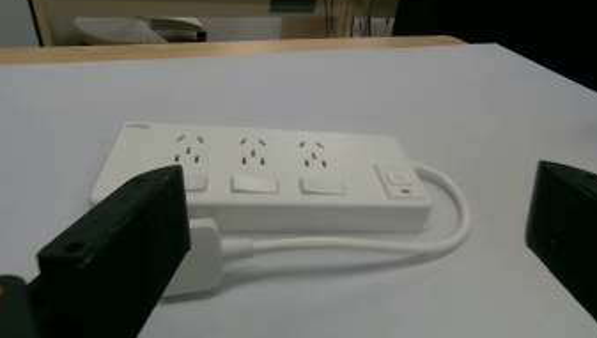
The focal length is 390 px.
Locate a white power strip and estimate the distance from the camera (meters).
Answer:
(261, 177), 0.255 meters

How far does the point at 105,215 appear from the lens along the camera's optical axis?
0.245 ft

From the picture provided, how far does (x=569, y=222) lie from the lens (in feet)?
0.27

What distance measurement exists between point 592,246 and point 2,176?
0.31 m

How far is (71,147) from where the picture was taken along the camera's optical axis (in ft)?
0.96

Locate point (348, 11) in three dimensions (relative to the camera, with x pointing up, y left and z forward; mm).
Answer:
(725, -229, 1734)

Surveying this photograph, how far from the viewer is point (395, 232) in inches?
10.50

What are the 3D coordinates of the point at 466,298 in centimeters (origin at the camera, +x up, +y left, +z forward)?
(-7.8, -10.2, 22.9)

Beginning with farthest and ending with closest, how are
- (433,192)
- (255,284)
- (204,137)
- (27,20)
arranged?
1. (27,20)
2. (433,192)
3. (204,137)
4. (255,284)

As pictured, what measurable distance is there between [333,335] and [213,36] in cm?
224.7

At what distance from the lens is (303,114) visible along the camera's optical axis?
15.04 inches

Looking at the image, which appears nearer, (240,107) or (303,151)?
(303,151)

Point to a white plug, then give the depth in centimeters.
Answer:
(199, 259), 20.1 centimeters

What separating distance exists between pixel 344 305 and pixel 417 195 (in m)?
0.09

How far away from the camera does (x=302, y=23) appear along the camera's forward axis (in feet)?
6.43

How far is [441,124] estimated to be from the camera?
1.332 ft

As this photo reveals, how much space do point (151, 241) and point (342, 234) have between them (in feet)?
0.62

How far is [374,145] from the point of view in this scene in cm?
30.7

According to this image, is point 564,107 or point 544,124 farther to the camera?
point 564,107
